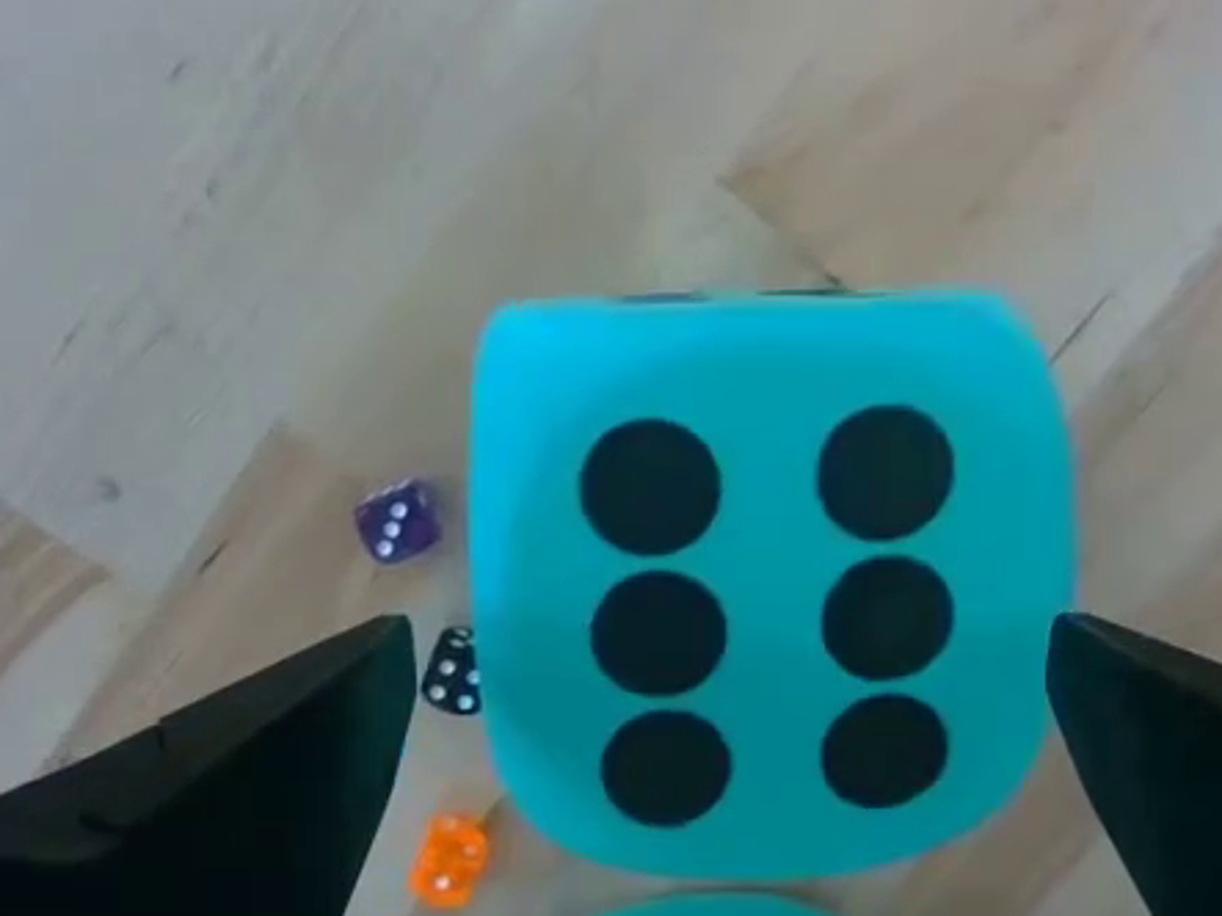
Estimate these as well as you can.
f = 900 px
Which horizontal direction in the image must a gripper holding the teal die located at (773, 464) go to deliver it to the orange die located at (456, 845), left or right?
Left.

Would pushing the orange die located at (456, 845) away from the teal die located at (773, 464) send it rightward in this image?
No.

Imagine walking toward the camera from a point far beyond both objects along its line of sight. Which would you reach second, the orange die located at (456, 845) or the teal die located at (773, 464)?
The teal die.

Assuming identical actual sizes, which would cover fewer pixels: the orange die located at (456, 845) or the teal die located at (773, 464)?
The orange die.

